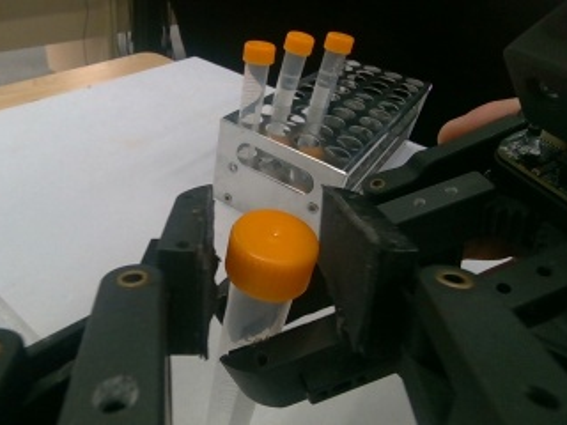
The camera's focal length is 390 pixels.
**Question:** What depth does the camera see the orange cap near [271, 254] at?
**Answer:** approximately 3.3 in

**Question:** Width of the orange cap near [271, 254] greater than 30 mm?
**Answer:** no

